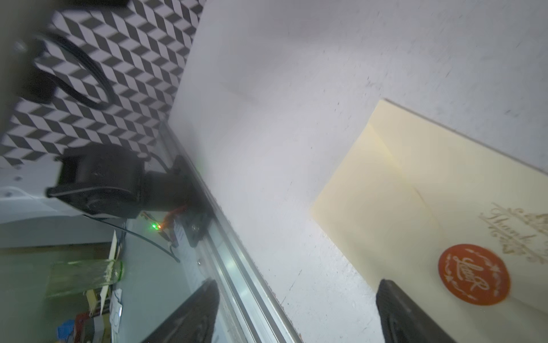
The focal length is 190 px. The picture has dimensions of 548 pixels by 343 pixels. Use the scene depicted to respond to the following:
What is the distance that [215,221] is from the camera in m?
0.277

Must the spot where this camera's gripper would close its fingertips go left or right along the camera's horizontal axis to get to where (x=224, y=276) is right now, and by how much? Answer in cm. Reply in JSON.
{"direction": "left", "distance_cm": 8.1}

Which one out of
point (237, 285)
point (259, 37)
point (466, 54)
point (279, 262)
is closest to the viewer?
point (466, 54)

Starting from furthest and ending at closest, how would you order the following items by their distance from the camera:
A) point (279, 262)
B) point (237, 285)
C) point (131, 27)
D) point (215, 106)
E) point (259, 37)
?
1. point (131, 27)
2. point (215, 106)
3. point (259, 37)
4. point (237, 285)
5. point (279, 262)

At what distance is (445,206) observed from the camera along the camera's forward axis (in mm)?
117

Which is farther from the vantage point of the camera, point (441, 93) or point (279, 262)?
point (279, 262)

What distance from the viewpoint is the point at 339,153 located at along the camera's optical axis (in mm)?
167

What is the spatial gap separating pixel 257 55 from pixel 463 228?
0.941ft

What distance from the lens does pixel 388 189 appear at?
138 mm

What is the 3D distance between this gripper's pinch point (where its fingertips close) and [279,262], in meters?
0.103

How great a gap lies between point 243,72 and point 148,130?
405 mm

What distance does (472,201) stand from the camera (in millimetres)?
109

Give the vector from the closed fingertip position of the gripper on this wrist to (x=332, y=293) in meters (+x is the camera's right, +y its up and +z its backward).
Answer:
(0.036, -0.036, -0.059)

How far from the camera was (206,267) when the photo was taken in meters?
0.274

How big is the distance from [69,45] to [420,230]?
0.643 meters

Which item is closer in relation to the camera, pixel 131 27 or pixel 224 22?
pixel 224 22

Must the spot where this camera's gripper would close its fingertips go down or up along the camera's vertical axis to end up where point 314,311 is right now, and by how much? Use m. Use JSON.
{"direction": "down", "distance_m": 0.055}

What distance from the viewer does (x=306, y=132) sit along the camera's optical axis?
19.5 cm

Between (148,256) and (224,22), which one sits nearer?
(224,22)

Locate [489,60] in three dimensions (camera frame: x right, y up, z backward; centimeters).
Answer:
(12.1, 6.6, -11.3)

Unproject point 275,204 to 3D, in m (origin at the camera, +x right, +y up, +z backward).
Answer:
(-0.012, -0.026, -0.209)

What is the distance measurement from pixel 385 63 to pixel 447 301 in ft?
0.521

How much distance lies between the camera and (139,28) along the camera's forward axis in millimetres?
425

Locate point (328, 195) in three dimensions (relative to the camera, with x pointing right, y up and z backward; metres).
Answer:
(0.037, -0.014, -0.169)

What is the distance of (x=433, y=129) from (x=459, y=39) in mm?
57

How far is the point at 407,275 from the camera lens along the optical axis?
4.87 inches

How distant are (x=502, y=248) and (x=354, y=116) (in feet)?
0.388
